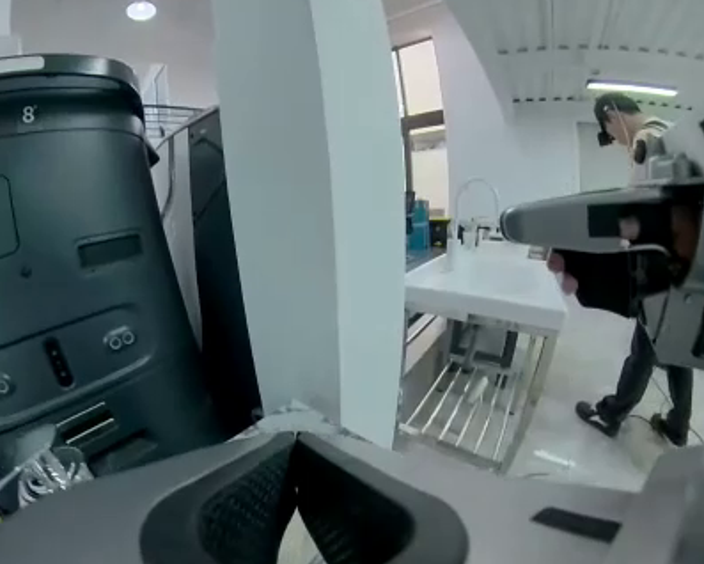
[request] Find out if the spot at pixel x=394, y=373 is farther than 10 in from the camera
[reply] yes
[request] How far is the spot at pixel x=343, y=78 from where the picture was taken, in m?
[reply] approximately 0.302 m
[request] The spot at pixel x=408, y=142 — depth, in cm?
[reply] approximately 510.3 cm
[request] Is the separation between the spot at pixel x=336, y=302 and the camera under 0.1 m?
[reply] no
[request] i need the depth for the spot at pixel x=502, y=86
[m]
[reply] approximately 3.222 m
